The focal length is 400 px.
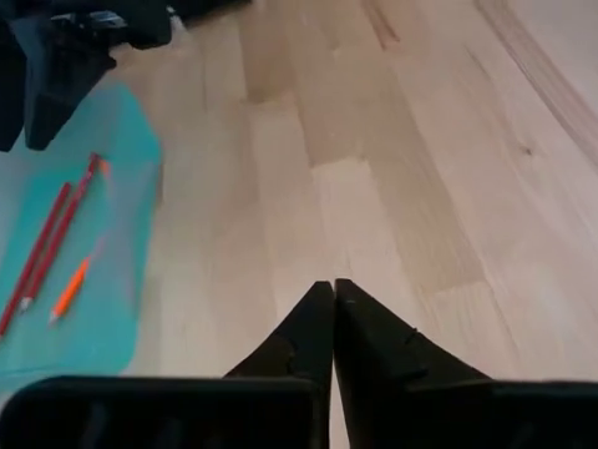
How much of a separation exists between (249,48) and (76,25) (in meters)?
0.225

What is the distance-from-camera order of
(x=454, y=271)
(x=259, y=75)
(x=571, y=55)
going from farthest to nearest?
1. (x=259, y=75)
2. (x=571, y=55)
3. (x=454, y=271)

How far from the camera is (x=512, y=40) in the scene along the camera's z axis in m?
0.348

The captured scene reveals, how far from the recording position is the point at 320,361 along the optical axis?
0.063 meters

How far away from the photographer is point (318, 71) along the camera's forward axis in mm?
398

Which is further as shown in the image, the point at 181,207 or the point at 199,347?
the point at 181,207

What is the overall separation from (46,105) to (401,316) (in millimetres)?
266

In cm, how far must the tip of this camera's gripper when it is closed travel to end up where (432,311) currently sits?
16.8

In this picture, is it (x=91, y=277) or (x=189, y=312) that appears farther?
(x=91, y=277)

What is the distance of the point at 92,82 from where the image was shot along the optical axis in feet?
0.915

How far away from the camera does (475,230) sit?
274mm

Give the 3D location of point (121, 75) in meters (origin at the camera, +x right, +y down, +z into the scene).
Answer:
(-0.220, -0.184, 0.497)

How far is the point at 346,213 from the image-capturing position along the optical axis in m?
0.309

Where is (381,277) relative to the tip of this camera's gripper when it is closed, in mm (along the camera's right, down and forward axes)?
(47, 16, 167)

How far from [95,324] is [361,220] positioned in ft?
0.745

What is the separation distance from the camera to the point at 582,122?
0.291 m

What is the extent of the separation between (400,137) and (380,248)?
0.331 feet

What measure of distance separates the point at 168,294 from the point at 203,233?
5.7 centimetres

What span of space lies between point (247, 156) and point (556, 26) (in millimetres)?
287

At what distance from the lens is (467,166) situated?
0.300 metres

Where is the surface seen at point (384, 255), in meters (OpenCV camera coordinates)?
(0.060, 0.021, 0.283)

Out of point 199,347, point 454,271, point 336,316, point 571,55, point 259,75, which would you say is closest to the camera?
point 336,316

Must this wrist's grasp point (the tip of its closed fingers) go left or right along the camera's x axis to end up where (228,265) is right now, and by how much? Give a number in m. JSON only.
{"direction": "left", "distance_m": 0.064}

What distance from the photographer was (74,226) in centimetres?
38.4

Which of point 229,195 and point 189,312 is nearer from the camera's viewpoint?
point 189,312

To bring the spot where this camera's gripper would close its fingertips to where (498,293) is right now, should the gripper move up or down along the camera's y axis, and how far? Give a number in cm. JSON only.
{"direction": "down", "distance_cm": 2.3}

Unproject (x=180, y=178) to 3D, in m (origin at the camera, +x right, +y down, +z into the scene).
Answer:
(-0.111, -0.043, 0.378)
